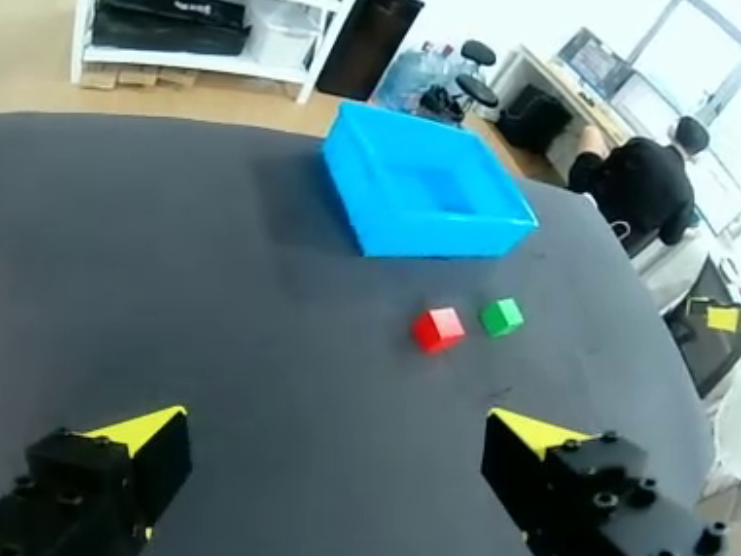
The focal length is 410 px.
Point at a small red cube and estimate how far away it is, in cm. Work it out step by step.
Pixel: (436, 329)
Edge pixels: (416, 340), (458, 319)
Size in pixels = sqrt((458 - 416)^2 + (340 - 319)^2) = 47 px
True size ≈ 4.2 cm
Depth = focal length * true size / size in pixels = 410 * 4.2 / 47 = 36.6 cm
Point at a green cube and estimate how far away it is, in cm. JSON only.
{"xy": [500, 315], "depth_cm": 39.5}
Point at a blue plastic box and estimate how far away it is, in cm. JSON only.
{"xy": [423, 187], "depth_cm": 51.0}
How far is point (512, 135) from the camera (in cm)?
274.1
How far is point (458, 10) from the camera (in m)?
2.03
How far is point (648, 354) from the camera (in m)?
0.55
